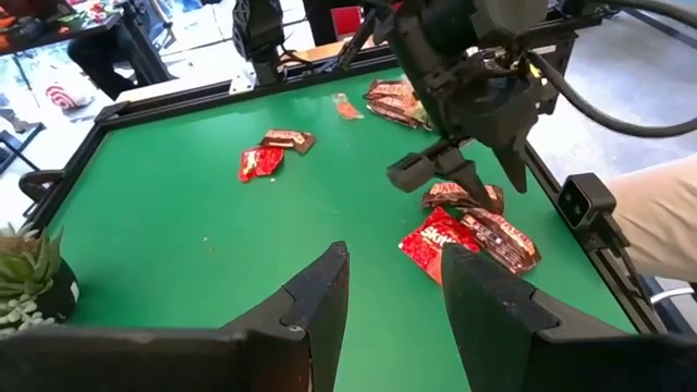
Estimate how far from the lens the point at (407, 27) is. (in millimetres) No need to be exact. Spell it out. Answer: two hundred ninety-four millimetres
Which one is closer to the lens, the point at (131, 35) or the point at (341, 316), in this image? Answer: the point at (341, 316)
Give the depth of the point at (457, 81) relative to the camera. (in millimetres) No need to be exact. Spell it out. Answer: three hundred three millimetres
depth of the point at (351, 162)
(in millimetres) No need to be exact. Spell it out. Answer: five hundred sixteen millimetres
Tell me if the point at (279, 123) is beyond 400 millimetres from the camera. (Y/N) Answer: Y
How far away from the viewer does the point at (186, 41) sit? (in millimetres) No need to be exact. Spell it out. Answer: three thousand one hundred fifty-one millimetres
